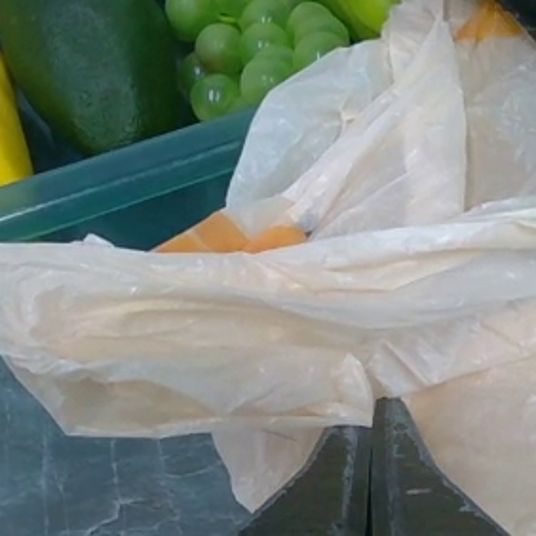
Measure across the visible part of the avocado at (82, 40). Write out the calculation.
Actual size ≈ 5.5 cm
Edges: (7, 65), (163, 14)
Apparent size = √((163 - 7)² + (65 - 14)²) = 164 px
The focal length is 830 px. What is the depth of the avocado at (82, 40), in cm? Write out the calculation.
Distance = focal length × actual size / apparent size = 830 × 5.5 / 164 = 27.8 cm
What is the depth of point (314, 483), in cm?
10.3
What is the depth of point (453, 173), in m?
0.17
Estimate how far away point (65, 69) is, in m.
0.27
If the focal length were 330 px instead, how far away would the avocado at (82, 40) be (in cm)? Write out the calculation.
Distance = focal length × actual size / apparent size = 330 × 5.5 / 164 = 11.1 cm
